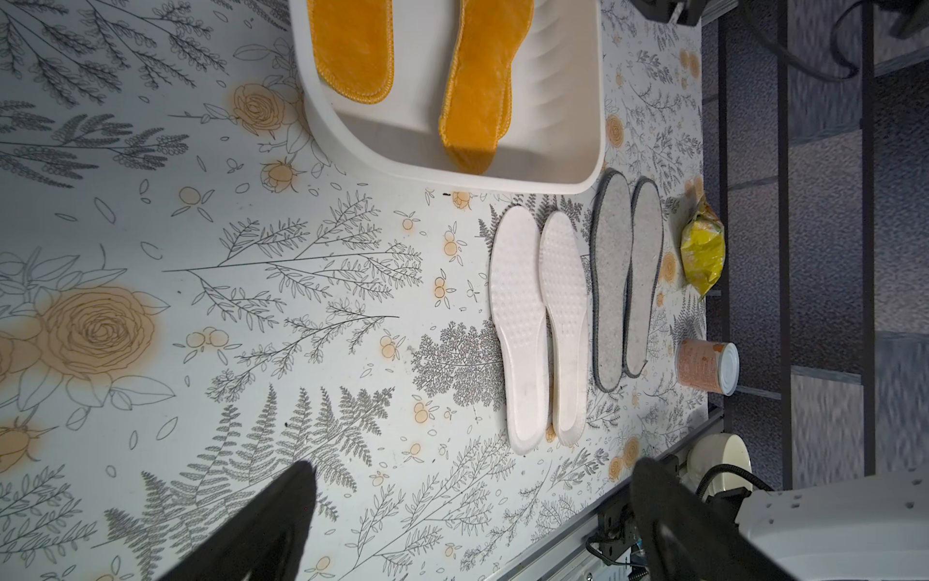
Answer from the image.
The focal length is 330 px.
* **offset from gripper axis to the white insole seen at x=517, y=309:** right 2 in; down 3 in
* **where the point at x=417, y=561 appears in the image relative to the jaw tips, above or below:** below
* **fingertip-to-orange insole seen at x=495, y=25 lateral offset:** right 1 in
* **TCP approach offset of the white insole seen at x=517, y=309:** 8 in
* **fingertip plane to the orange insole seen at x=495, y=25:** 11 in
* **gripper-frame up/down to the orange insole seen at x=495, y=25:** up 6 in
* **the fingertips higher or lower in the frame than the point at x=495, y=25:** lower
